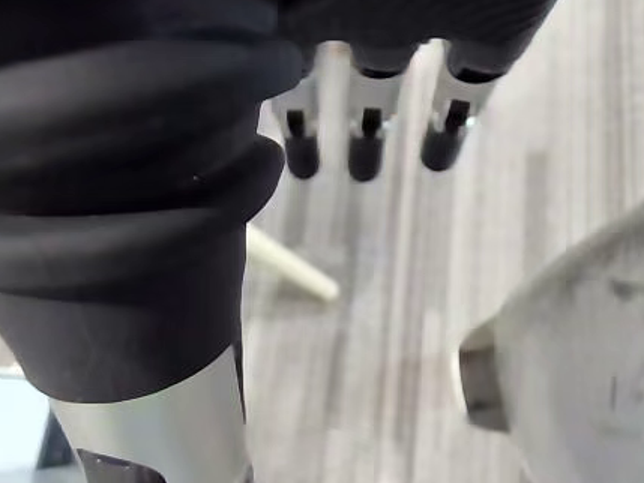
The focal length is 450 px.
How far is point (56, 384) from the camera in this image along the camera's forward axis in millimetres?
68

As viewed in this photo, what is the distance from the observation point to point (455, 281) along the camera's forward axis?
48.5cm

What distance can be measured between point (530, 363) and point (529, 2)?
0.067 metres

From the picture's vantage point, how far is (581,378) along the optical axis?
76 mm

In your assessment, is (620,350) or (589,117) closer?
(620,350)

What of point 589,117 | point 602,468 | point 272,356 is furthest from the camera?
point 272,356

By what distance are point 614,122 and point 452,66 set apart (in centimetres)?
44.0

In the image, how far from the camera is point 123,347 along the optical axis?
0.065m

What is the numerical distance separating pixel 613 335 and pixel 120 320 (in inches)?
2.89

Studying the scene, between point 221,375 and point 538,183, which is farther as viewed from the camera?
point 538,183

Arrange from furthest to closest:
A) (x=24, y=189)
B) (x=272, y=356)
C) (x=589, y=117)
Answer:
(x=272, y=356), (x=589, y=117), (x=24, y=189)

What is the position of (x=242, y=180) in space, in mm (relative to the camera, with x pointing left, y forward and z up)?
(11, 65, 9)

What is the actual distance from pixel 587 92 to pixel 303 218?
1.204 feet

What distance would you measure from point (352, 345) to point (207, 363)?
0.467m

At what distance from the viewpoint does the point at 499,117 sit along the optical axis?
50.6 centimetres

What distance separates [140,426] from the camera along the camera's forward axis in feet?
0.231

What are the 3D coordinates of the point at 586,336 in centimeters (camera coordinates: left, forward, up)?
(-4.5, 7.4, -1.6)

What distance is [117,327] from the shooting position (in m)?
0.064

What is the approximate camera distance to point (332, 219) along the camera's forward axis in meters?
0.584

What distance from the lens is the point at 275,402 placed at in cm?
55.9

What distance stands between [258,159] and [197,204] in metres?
0.011

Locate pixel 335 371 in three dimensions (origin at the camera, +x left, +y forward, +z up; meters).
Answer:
(-0.016, 0.529, -0.150)

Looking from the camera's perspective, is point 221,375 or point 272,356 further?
point 272,356
